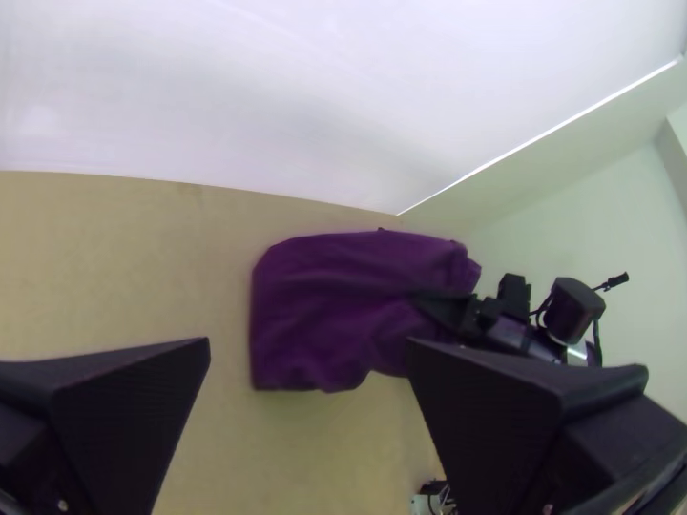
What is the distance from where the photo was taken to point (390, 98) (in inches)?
23.27

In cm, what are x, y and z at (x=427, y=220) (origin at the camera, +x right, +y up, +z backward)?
(38.3, 16.5, -144.9)

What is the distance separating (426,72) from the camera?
1.760ft

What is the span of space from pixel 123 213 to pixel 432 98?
0.612 meters

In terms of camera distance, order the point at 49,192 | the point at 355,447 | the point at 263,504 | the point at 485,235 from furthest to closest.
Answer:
1. the point at 485,235
2. the point at 355,447
3. the point at 263,504
4. the point at 49,192

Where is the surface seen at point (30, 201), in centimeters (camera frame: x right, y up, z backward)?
(-37.4, 7.2, -25.8)

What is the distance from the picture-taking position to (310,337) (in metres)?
0.409

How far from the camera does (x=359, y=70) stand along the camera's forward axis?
1.614 ft

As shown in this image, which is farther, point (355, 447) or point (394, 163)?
point (394, 163)

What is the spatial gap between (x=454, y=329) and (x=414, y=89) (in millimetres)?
469

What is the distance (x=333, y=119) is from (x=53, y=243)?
52.5 cm

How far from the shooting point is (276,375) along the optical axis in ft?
1.328

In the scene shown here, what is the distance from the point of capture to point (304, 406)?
0.455m

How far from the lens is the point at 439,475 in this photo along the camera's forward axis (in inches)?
24.83

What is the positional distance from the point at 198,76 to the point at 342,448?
619 millimetres

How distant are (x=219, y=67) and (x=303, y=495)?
63.9 centimetres

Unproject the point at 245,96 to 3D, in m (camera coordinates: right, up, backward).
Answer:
(-0.152, 0.263, -0.472)

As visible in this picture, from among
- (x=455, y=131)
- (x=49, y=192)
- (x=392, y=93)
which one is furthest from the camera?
(x=455, y=131)

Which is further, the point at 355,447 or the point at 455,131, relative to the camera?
the point at 455,131

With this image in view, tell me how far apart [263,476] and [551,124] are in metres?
1.183

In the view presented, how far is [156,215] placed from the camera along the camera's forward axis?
0.395 meters

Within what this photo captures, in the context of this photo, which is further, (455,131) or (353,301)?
(455,131)

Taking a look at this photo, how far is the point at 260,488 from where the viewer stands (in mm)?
349
